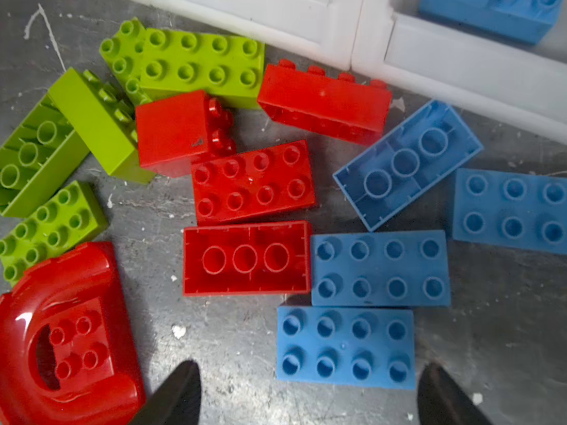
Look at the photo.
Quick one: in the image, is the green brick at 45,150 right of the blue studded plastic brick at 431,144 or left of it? Left
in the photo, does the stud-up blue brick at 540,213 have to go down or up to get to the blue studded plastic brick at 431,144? Up
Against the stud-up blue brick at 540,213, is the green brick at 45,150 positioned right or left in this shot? Left
